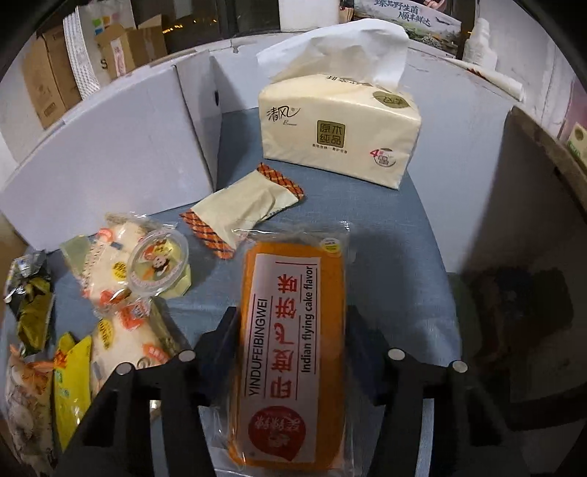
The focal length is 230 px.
What depth does the camera see the orange cake pack at [294, 331] at? I need it in mm. Tell me briefly. -> Roughly 100 mm.
Estimate the distance from the camera to the spot at [306, 265]. I need it in mm. Tell me briefly. -> The camera is 118 mm from the spot at [306, 265].
Guess how far the small beige sachet at [245, 208] is from the lens. I need it in mm. Tell me briefly. -> It's roughly 158 mm from the lens.
For this image, determine the depth of the cream tissue pack at [338, 125]. I need it in mm. Tell me briefly. -> 154 mm or so.
Measure the orange cake pack at [294, 331] to the spot at [234, 90], straight line. I need it in mm. Tell me briefly. -> The distance is about 337 mm.
what depth is the jelly cup at [157, 264] at
I need it in mm. Tell me briefly. -> About 120 mm from the camera.
